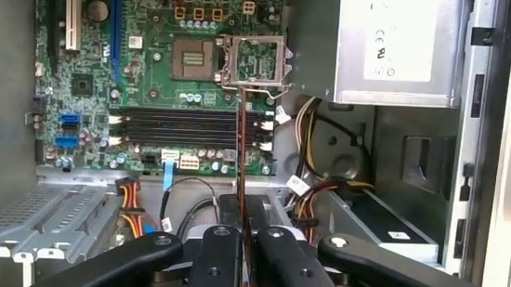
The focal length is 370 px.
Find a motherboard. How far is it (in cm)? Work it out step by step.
Position in the image: (152, 32)
Edge pixels: (36, 45), (285, 54)
Size in the image = √((285 - 36)² + (54 - 45)²) = 249 px
True size ≈ 24.6 cm
Depth = focal length · true size / size in the image = 370 · 24.6 / 249 = 36.6 cm
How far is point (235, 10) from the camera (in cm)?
36.4
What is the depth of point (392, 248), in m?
0.241
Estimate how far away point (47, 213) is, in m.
0.312
